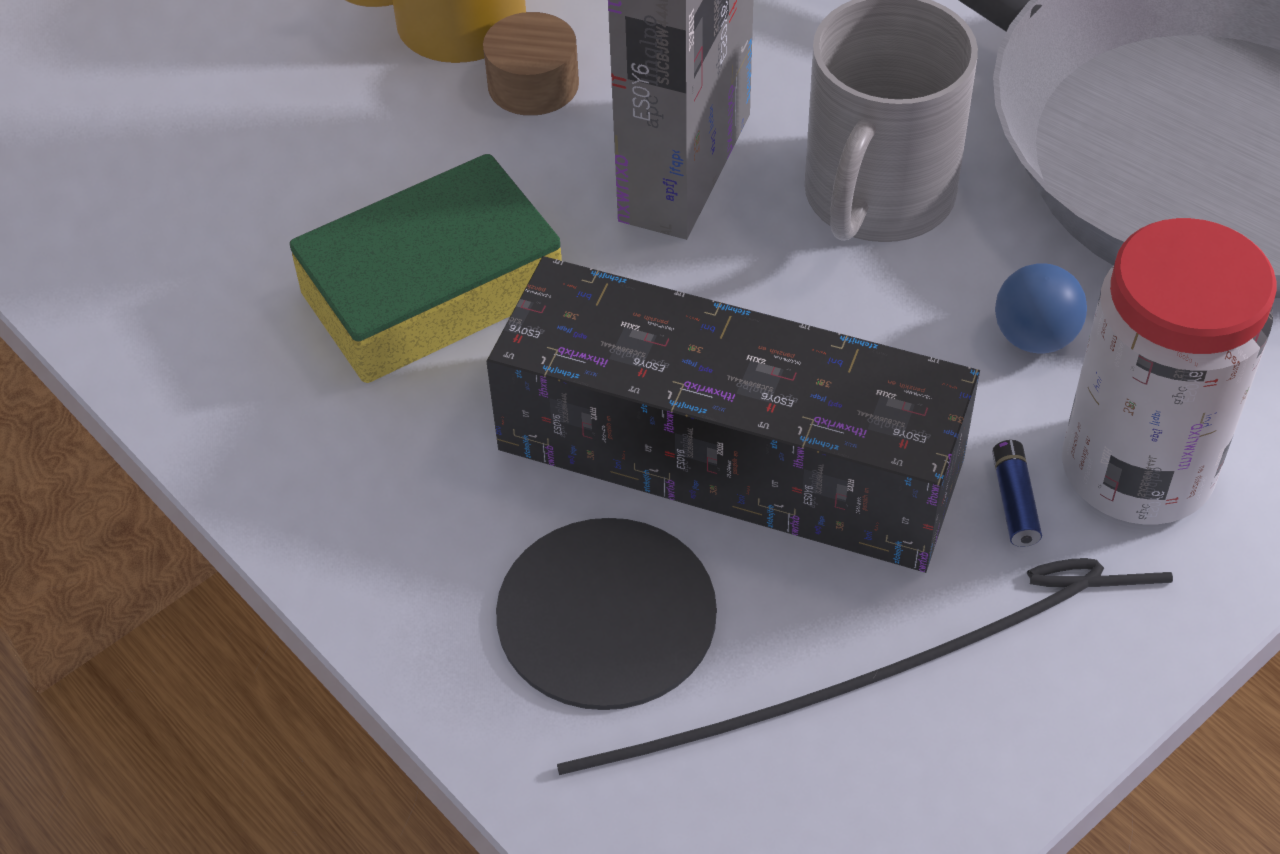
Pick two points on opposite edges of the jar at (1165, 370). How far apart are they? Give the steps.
Real span: about 6.8 cm
Edges: (1086, 351), (1248, 391)
Span in the image = sqrt((1248 - 1086)^2 + (391 - 351)^2) = 167 px
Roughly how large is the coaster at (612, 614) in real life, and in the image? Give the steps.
Real span: about 9.6 cm
Edges: (496, 614), (716, 614)
Span in the image = 716 - 496 = 220 px
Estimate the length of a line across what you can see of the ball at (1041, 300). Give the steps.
Real span: about 4.2 cm
Edges: (1041, 263), (1041, 352)
Span in the image = 352 - 263 = 89 px
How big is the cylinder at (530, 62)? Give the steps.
Real span: about 5.7 cm
Edges: (527, 12), (534, 115)
Span in the image = sqrt((534 - 527)^2 + (115 - 12)^2) = 103 px
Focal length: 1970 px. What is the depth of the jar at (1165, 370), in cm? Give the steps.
Depth = focal length * real span / span in the image = 1970 * 6.8 / 167 = 80.2 cm
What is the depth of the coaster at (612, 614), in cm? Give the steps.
Depth = focal length * real span / span in the image = 1970 * 9.6 / 220 = 86.0 cm
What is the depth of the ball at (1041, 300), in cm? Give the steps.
Depth = focal length * real span / span in the image = 1970 * 4.2 / 89 = 93.0 cm
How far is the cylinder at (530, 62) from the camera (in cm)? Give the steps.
Depth = focal length * real span / span in the image = 1970 * 5.7 / 103 = 109.0 cm
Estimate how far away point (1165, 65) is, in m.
1.060
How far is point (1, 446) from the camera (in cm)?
156.1
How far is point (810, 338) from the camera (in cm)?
86.7
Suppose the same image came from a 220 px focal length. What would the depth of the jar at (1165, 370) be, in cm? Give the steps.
Depth = focal length * real span / span in the image = 220 * 6.8 / 167 = 9.0 cm
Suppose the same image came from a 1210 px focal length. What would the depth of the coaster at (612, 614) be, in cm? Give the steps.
Depth = focal length * real span / span in the image = 1210 * 9.6 / 220 = 52.8 cm
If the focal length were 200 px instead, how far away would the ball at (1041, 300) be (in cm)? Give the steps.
Depth = focal length * real span / span in the image = 200 * 4.2 / 89 = 9.4 cm
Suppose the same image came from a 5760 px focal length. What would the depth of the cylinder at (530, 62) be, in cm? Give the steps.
Depth = focal length * real span / span in the image = 5760 * 5.7 / 103 = 318.8 cm
